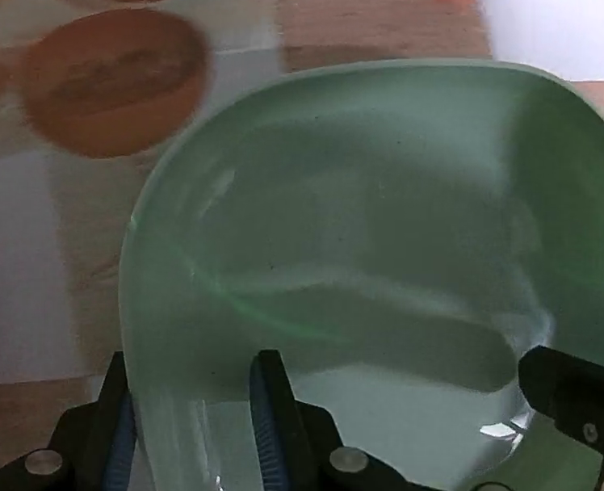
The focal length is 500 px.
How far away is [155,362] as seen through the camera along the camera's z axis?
0.112m

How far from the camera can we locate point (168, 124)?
0.400ft

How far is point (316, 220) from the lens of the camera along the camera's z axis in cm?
12.8

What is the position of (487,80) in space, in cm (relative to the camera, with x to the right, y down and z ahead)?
(4.9, -4.1, 11.5)

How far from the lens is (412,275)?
0.135m

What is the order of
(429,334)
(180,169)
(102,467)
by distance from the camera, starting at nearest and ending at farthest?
1. (102,467)
2. (180,169)
3. (429,334)

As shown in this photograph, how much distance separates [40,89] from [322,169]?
7.9cm

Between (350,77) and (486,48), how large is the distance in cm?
5.5

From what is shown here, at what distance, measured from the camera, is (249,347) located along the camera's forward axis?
0.421 ft

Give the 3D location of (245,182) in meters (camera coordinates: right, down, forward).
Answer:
(-0.014, -0.016, 0.122)

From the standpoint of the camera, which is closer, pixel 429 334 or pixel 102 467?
pixel 102 467

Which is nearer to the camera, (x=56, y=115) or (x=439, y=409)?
(x=56, y=115)

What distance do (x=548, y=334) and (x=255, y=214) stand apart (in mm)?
99

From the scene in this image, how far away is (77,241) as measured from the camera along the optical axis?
0.394ft

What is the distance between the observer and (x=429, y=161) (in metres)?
0.130

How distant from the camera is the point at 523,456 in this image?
0.458 feet

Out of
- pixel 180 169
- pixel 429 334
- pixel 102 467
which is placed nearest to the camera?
pixel 102 467

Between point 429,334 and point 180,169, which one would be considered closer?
point 180,169

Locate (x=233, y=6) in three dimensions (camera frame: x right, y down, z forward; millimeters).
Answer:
(-16, -65, 123)

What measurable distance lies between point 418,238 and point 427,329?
0.026 meters

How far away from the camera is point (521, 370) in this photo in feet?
0.448

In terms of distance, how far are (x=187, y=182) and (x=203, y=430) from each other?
66 mm

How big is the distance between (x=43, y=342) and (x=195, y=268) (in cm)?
4.8
